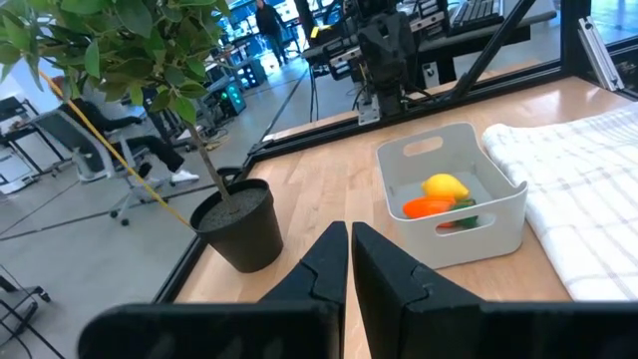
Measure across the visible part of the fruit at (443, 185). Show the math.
True size ≈ 5.5 cm
Endpoints: (423, 183), (466, 188)
Apparent size = √((466 − 423)² + (188 − 183)²) = 43 px
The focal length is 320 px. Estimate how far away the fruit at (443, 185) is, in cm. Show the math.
Distance = focal length × true size ÷ apparent size = 320 × 5.5 ÷ 43 = 40.9 cm
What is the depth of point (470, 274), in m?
0.341
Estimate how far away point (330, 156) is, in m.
0.709
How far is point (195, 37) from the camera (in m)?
0.345
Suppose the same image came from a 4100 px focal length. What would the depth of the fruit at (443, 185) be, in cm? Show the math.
Distance = focal length × true size ÷ apparent size = 4100 × 5.5 ÷ 43 = 524.4 cm
